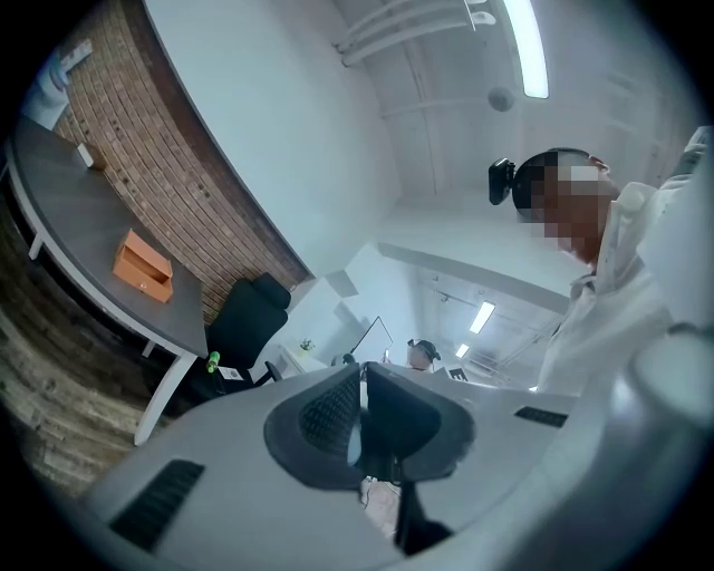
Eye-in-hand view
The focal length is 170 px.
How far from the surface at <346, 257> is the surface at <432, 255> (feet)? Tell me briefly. Roughly 2.6ft.
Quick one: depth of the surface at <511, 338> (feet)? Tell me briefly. Around 10.1ft.
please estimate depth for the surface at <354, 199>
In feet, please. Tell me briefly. Roughly 5.2ft from the viewpoint.
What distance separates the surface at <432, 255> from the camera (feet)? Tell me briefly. Its depth is about 4.7ft.
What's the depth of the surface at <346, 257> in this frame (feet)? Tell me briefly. About 5.1ft.
